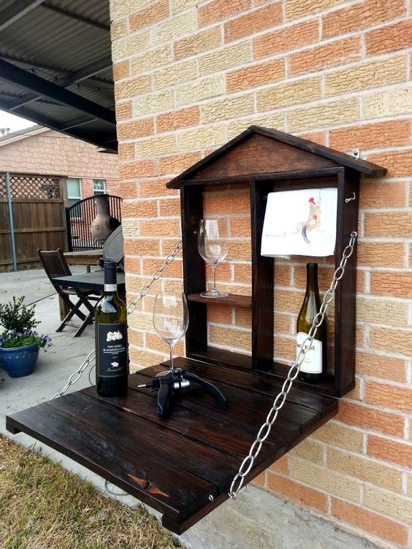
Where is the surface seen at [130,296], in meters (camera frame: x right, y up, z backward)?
(-0.34, -0.10, -1.97)

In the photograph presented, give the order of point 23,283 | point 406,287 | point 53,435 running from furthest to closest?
1. point 23,283
2. point 406,287
3. point 53,435

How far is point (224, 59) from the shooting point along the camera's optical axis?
1547 mm

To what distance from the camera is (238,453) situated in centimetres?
97

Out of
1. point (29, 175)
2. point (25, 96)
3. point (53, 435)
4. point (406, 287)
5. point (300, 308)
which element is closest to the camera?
point (53, 435)

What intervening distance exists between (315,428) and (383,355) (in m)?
0.33

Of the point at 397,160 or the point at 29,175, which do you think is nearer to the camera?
the point at 397,160

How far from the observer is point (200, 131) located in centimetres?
165

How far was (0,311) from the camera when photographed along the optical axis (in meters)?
3.45

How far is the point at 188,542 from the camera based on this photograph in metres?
1.56

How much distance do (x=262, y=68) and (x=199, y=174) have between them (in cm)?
40

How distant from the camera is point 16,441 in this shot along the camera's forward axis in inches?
92.2

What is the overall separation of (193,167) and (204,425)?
837mm

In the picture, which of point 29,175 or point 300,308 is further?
point 29,175

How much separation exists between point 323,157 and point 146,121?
0.86 m

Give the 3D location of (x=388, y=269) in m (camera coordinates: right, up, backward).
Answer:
(0.53, 0.02, -1.28)

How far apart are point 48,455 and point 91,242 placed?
405 inches

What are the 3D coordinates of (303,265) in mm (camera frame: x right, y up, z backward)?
(323, 30, -1474)

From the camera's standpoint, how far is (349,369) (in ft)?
4.42

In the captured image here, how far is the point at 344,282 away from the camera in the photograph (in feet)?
4.17

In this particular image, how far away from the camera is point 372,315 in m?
1.33

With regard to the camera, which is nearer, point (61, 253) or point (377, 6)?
point (377, 6)

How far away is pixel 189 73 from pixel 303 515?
166 centimetres
